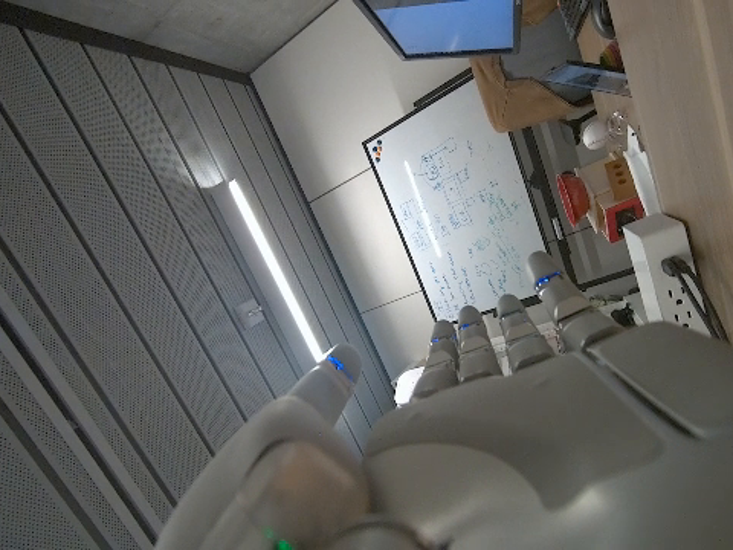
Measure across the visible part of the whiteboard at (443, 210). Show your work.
Real size: about 75.0 cm
Opposite edges: (399, 229), (522, 179)
Apparent size = sqrt((522 - 399)^2 + (229 - 179)^2) = 133 px
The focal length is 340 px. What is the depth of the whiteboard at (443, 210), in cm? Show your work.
Depth = focal length * real size / apparent size = 340 * 75.0 / 133 = 191.7 cm
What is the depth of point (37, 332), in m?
1.04
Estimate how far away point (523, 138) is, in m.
1.79
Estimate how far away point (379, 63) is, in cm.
210.8
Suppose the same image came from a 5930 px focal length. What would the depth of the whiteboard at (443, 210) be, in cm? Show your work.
Depth = focal length * real size / apparent size = 5930 * 75.0 / 133 = 3344.0 cm
